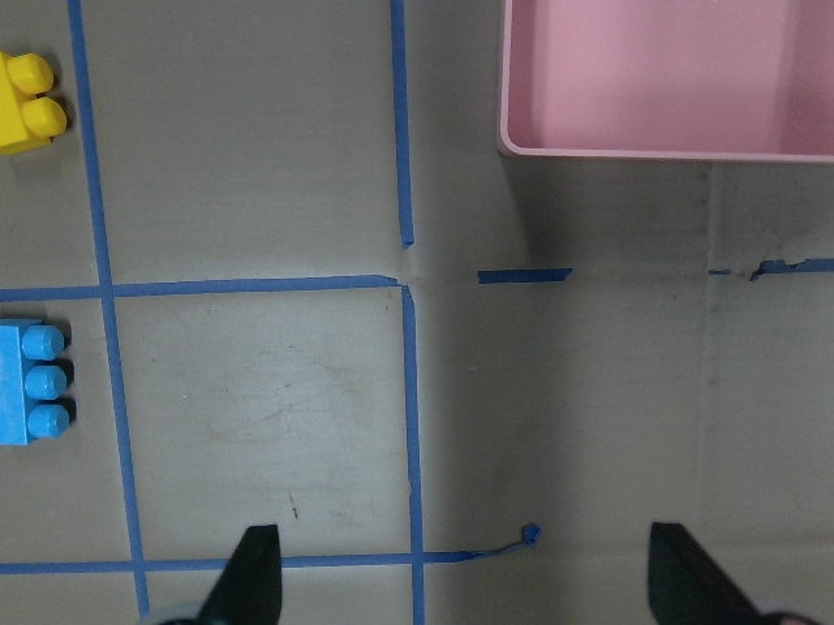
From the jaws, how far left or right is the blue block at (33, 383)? 12.4 in to the left, more or less.
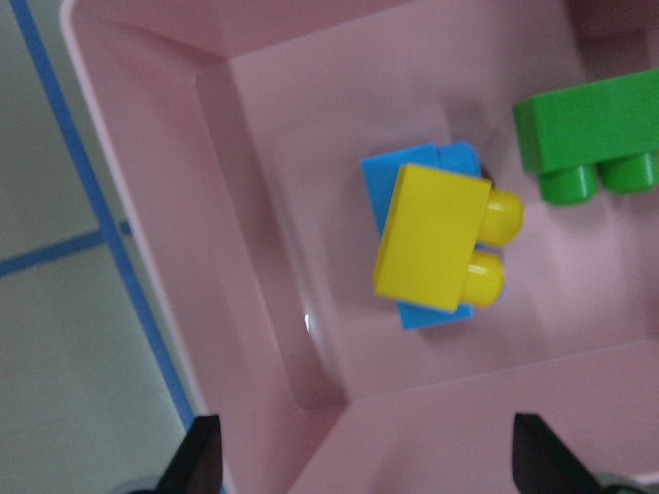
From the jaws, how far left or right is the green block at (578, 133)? 4.3 in to the right, more or less.
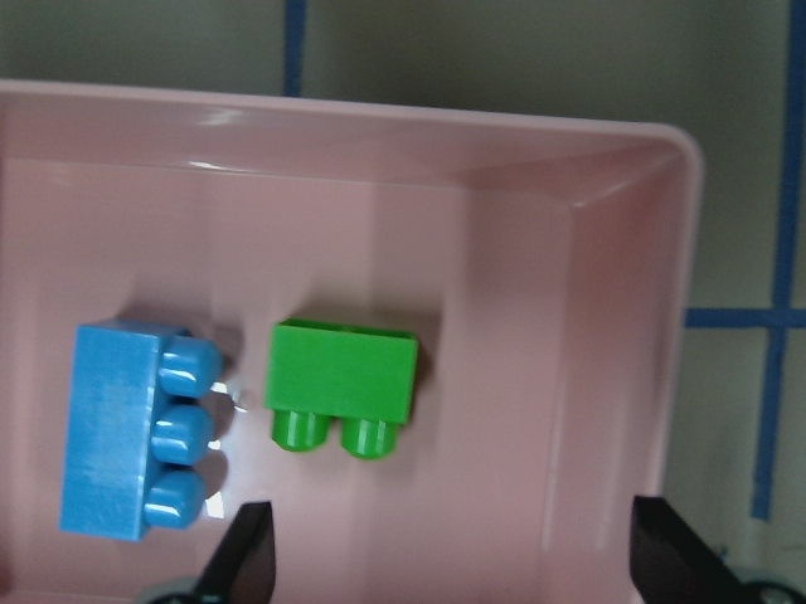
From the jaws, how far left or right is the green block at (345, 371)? 1.5 in to the left, more or less.
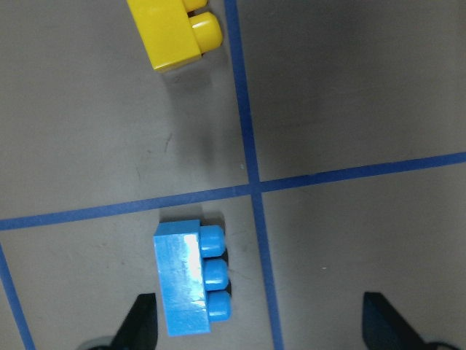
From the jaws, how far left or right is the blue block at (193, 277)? 1.8 in to the left, more or less.
